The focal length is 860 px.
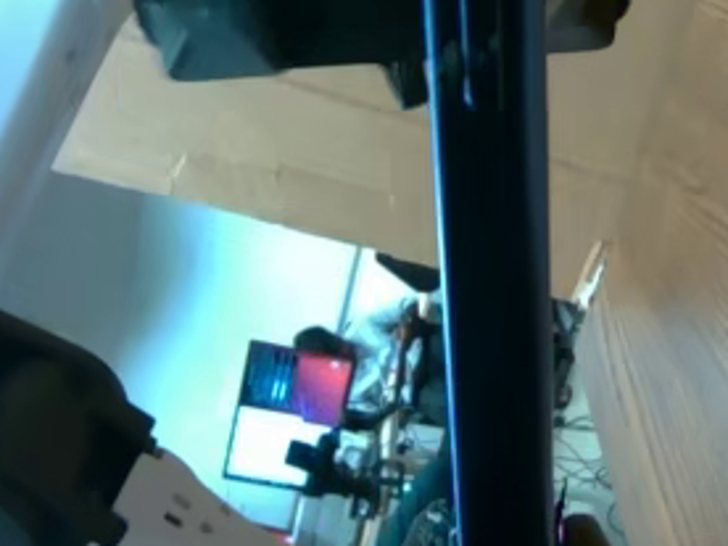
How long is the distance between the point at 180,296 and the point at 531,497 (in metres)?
3.686

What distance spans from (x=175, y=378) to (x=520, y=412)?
380.4 centimetres

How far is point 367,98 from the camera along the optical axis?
2.823 ft

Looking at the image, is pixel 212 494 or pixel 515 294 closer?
pixel 515 294

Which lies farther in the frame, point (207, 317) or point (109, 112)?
point (207, 317)

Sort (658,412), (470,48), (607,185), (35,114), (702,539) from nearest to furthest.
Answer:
(470,48) < (35,114) < (702,539) < (658,412) < (607,185)

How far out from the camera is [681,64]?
0.747 metres

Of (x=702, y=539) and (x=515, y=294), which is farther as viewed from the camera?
(x=702, y=539)

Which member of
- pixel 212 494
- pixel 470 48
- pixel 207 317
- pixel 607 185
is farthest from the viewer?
pixel 207 317

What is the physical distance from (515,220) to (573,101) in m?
0.813

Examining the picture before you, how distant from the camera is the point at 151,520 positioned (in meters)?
0.362

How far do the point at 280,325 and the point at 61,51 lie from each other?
11.254ft

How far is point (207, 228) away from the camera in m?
3.610

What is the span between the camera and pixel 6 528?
31.9 cm

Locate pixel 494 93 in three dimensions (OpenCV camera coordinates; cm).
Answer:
(1.0, -1.3, 6.3)

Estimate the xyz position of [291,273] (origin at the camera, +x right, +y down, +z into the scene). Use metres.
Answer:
(-0.277, -0.002, 3.632)

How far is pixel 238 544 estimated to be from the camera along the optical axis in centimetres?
38.1

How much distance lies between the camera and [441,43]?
2.48 inches

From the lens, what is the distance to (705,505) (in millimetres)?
517

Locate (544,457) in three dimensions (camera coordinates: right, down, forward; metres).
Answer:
(0.015, 0.015, 0.071)

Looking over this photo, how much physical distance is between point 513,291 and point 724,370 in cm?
51.7

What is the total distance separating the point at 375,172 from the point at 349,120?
0.196ft

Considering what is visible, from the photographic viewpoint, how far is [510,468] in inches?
2.79
